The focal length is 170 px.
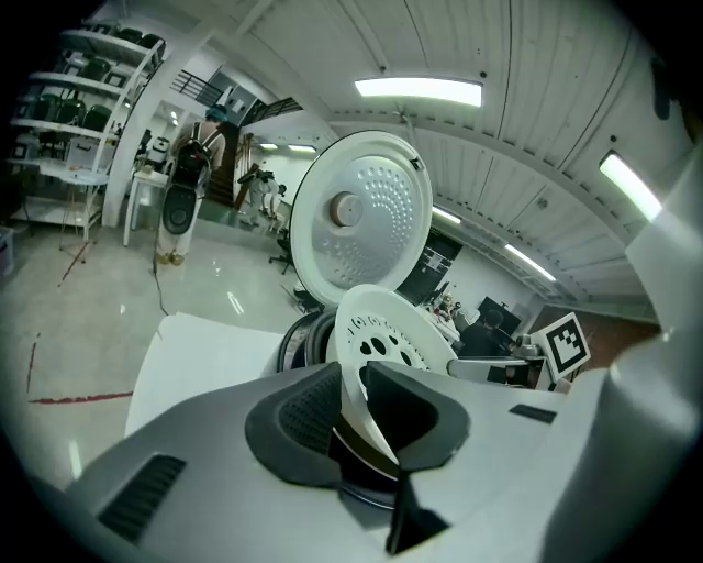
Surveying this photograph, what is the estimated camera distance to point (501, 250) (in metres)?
3.14

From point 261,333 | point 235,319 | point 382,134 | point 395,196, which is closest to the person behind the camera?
point 382,134

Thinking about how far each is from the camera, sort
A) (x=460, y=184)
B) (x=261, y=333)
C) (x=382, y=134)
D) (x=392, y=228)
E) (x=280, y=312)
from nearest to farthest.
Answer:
(x=382, y=134) → (x=392, y=228) → (x=261, y=333) → (x=280, y=312) → (x=460, y=184)

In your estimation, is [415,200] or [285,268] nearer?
[415,200]

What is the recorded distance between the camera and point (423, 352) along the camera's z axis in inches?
8.38

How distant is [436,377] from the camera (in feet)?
0.24

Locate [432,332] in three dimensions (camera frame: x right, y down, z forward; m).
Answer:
(0.111, 0.072, 0.212)

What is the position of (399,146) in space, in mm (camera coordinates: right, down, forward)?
(61, -177, 179)

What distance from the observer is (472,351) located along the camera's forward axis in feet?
4.84

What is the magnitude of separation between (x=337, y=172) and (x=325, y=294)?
151mm

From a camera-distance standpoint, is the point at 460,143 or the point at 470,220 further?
the point at 470,220

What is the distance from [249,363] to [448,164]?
3205 mm

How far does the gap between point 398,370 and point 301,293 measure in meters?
1.82

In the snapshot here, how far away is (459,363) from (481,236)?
446.2cm

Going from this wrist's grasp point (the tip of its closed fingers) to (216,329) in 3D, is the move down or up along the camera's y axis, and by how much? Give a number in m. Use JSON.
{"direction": "down", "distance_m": 0.061}

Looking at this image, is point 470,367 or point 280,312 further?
point 280,312

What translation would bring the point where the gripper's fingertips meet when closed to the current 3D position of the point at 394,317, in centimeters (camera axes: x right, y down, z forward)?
(4.7, -0.6, 10.0)

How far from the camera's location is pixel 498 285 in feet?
11.79

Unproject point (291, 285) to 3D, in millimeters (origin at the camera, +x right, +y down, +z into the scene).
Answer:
(-887, 66, 2331)

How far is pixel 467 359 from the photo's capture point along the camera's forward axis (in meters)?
0.18

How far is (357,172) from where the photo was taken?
0.18 meters

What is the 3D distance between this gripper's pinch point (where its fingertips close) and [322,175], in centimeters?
16.7

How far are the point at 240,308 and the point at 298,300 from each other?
76.4 centimetres

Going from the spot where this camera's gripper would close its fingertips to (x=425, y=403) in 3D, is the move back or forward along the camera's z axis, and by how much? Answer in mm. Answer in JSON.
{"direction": "back", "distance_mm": 53}

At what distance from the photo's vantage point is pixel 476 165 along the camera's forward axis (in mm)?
1715

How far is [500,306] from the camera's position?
138.43 inches
